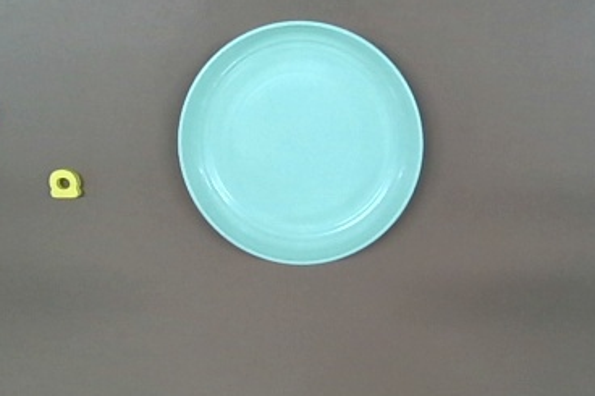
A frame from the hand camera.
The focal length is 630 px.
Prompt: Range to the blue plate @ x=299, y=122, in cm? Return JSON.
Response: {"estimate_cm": 52.3}

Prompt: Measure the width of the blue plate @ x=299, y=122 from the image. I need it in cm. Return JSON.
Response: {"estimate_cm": 19.8}

